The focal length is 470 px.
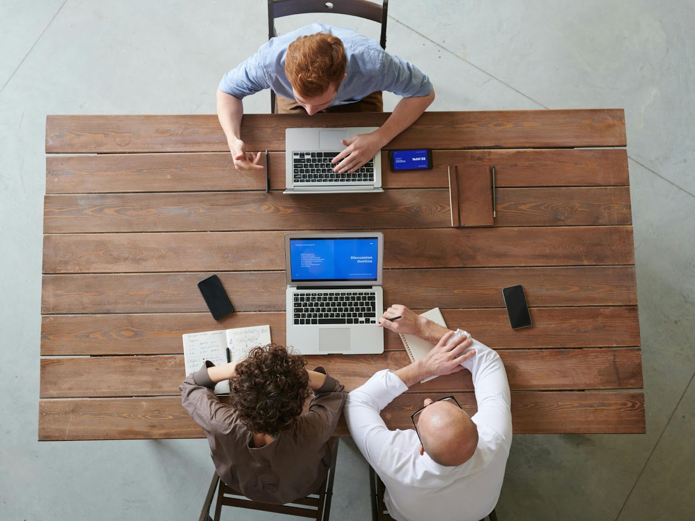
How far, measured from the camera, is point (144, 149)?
6.15ft

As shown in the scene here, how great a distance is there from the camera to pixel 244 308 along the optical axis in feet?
6.01

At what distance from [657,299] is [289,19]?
263 centimetres

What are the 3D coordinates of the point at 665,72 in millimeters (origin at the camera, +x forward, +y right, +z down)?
(2782, 1853, -1096)

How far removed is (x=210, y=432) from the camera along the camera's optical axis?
1.60 m

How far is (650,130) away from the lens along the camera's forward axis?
2.75 m

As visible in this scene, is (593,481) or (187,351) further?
(593,481)

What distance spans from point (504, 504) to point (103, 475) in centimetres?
210

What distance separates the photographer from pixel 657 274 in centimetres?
266

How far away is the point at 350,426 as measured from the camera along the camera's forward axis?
1.71 m

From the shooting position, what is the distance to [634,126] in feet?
9.02

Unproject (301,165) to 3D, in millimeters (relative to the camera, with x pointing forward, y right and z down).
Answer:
(1853, -182, -372)

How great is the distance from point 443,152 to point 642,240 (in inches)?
60.7

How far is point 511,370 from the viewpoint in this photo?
1809 mm

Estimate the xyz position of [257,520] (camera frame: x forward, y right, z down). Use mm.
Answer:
(2429, -465, 1337)

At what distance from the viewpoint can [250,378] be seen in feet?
4.94

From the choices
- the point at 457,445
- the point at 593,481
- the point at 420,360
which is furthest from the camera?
the point at 593,481

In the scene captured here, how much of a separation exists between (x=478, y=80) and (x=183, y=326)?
2149mm

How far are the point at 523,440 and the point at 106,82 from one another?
306cm

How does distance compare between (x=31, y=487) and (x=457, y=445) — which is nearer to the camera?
(x=457, y=445)

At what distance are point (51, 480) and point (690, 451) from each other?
3.37 meters

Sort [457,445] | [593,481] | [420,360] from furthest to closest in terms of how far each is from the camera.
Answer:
[593,481] > [420,360] > [457,445]
